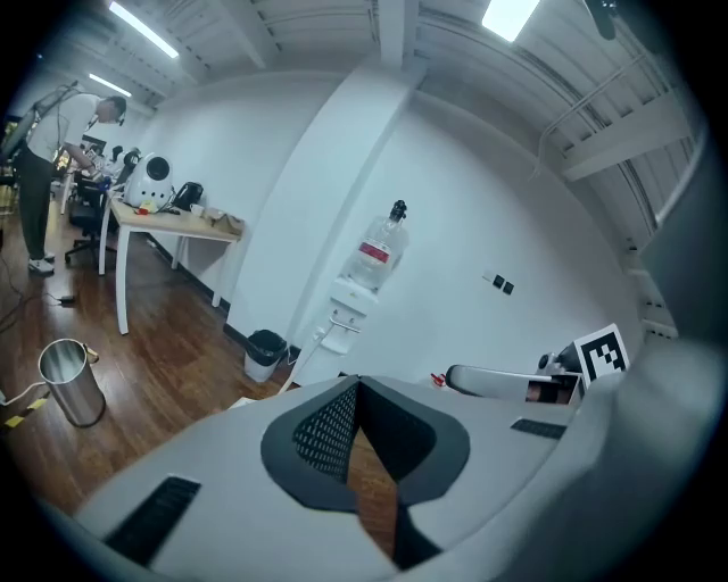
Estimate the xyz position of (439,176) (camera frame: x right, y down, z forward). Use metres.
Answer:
(0.641, -0.857, 1.154)

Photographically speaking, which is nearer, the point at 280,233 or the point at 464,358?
the point at 280,233

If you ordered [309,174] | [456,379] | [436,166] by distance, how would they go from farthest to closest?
[436,166]
[309,174]
[456,379]

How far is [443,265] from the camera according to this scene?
1.225 m

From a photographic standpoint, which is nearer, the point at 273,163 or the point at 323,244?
the point at 323,244

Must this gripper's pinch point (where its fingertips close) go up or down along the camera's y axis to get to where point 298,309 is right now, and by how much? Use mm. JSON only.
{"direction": "down", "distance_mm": 129}

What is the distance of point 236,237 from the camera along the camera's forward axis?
129.8 cm

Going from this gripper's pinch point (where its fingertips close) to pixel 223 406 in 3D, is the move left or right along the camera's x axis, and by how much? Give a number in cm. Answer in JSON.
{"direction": "left", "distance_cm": 75.9}

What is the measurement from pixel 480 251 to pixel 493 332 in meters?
0.709

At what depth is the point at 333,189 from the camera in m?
1.010

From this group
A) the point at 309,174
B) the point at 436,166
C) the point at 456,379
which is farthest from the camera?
the point at 436,166

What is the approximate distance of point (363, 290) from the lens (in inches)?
41.24

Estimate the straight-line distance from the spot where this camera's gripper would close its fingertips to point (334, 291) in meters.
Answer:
0.910

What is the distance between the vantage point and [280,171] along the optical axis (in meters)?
1.249

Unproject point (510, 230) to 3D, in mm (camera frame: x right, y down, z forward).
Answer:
(1282, -461, 1137)

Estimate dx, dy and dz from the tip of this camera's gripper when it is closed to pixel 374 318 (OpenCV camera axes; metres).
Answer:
(0.117, 0.215, 1.204)

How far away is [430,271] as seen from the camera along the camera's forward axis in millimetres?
1239

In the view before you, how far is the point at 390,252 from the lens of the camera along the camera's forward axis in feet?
3.328

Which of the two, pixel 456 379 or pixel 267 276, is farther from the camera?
pixel 267 276

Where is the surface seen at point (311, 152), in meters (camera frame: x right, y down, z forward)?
(-0.330, -0.916, 0.995)

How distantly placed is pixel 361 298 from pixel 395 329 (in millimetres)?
495

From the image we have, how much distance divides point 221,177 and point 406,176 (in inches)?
72.10

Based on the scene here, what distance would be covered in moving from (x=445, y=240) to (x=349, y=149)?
94.7cm

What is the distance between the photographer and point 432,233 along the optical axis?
120.9 cm

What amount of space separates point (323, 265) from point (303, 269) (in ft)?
0.663

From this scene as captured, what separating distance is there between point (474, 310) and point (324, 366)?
4.052ft

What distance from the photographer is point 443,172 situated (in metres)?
1.146
